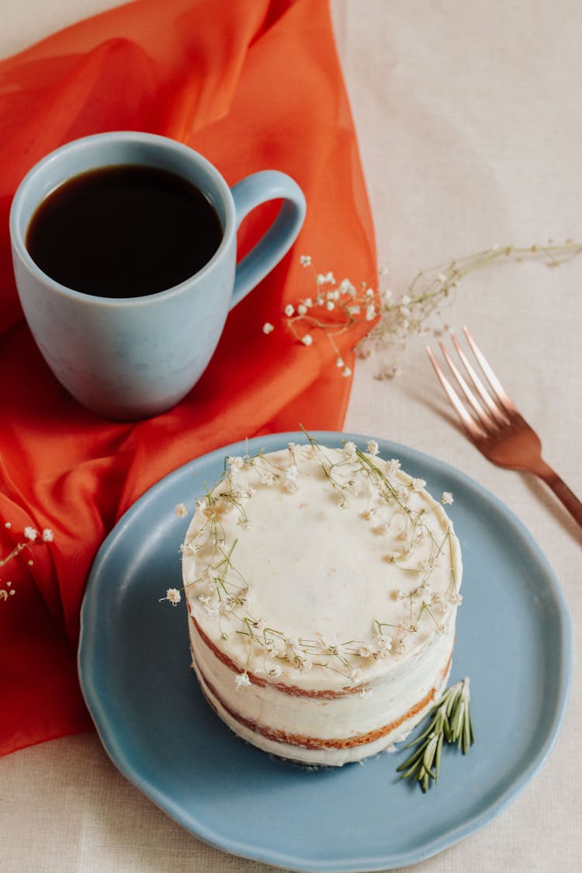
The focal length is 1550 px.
Question: width of the blue ceramic mug in cm?
Answer: About 11.3 cm.

Question: Edge to edge, how wide is the white layered cake in cm?
Answer: About 12.3 cm.

Question: Longest visible extent of the black coffee in cm?
Answer: About 8.4 cm.

Question: What would you say the width of the mug rim located at (112, 139) is in cm?
Answer: About 9.5 cm.

Question: How long would a straight line from the black coffee located at (124, 232) to the mug rim located at (112, 139) be in cm?
Answer: About 4.1 cm.

Question: Length of the rosemary sprig located at (440, 733) in cm?
Answer: About 4.6 cm.

Question: How far is the rosemary sprig located at (440, 733) from me, looking through this camera in cm?
Answer: About 62.6 cm.

